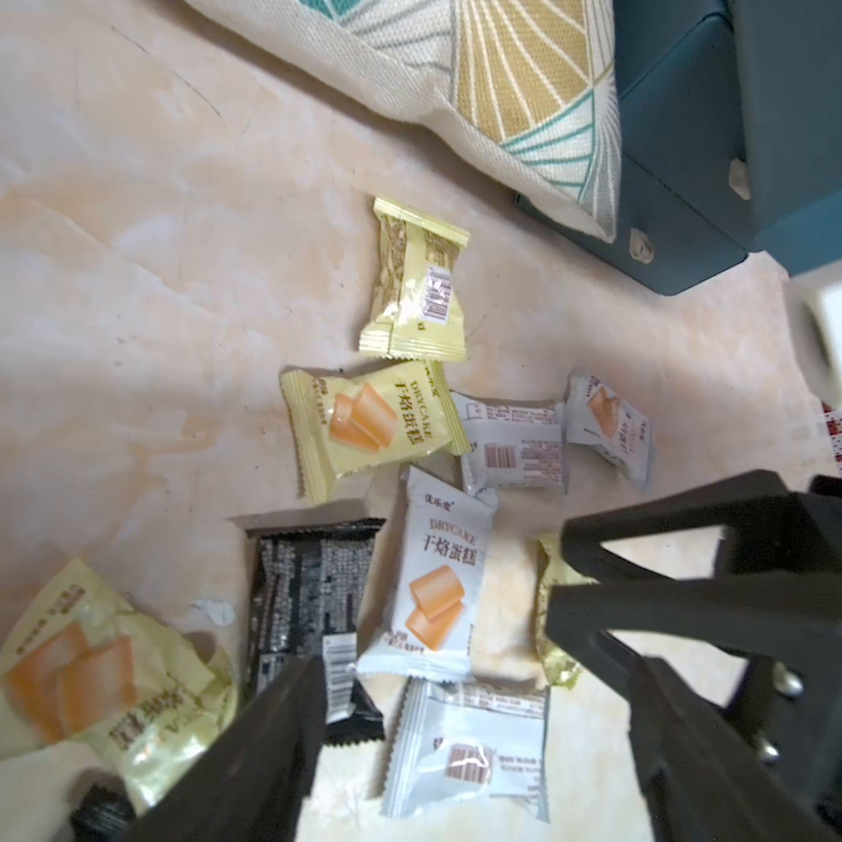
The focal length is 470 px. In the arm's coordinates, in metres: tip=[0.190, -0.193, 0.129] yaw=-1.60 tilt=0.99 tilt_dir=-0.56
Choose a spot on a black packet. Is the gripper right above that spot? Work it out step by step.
Black packet: pixel (310, 563)
Going straight down, the gripper lands at: (302, 644)
Offset right in the picture ~ 0.000 m
Offset up in the picture ~ 0.027 m
Picture right, in the arm's axes = (cos(yaw), sin(yaw)) = (cos(-1.60), sin(-1.60)) = (-0.029, -1.000)
Picture up, in the arm's axes = (-sin(yaw), cos(yaw)) = (1.000, -0.029)
Move = offset right * picture right + offset up * picture up = 0.000 * (-0.029, -1.000) + 0.027 * (1.000, -0.029) = (0.027, -0.001) m
New position = tip + move = (0.190, -0.193) + (0.027, -0.001) = (0.217, -0.194) m
Distance to move = sqrt(0.027**2 + (-0.001)**2) = 0.027 m
Lined up (within 0.02 m)? 0.027 >= 0.02, so no
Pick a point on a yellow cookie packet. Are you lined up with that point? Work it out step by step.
Yellow cookie packet: pixel (385, 416)
Going straight down, the gripper lands at: (302, 644)
Offset right in the picture ~ 0.027 m
Offset up in the picture ~ 0.088 m
Picture right, in the arm's axes = (cos(yaw), sin(yaw)) = (cos(-1.60), sin(-1.60)) = (-0.029, -1.000)
Picture up, in the arm's axes = (-sin(yaw), cos(yaw)) = (1.000, -0.029)
Move = offset right * picture right + offset up * picture up = 0.027 * (-0.029, -1.000) + 0.088 * (1.000, -0.029) = (0.087, -0.030) m
New position = tip + move = (0.190, -0.193) + (0.087, -0.030) = (0.277, -0.223) m
Distance to move = sqrt(0.087**2 + (-0.030)**2) = 0.092 m
Lined up (within 0.02 m)? 0.092 >= 0.02, so no
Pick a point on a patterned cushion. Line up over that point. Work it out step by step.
Patterned cushion: pixel (497, 71)
Going straight down, the gripper lands at: (302, 644)
Offset right in the picture ~ 0.028 m
Offset up in the picture ~ 0.206 m
Picture right, in the arm's axes = (cos(yaw), sin(yaw)) = (cos(-1.60), sin(-1.60)) = (-0.029, -1.000)
Picture up, in the arm's axes = (-sin(yaw), cos(yaw)) = (1.000, -0.029)
Move = offset right * picture right + offset up * picture up = 0.028 * (-0.029, -1.000) + 0.206 * (1.000, -0.029) = (0.205, -0.034) m
New position = tip + move = (0.190, -0.193) + (0.205, -0.034) = (0.395, -0.227) m
Distance to move = sqrt(0.205**2 + (-0.034)**2) = 0.208 m
Already lined up (within 0.02 m)? 0.208 >= 0.02, so no
